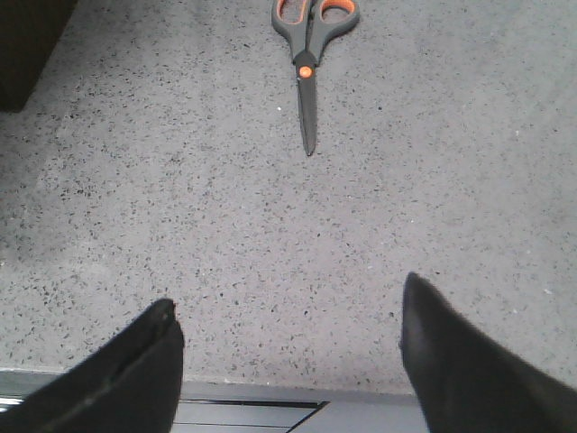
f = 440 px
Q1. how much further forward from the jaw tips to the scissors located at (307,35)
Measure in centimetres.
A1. ~32.3 cm

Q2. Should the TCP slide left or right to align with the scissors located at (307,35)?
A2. right

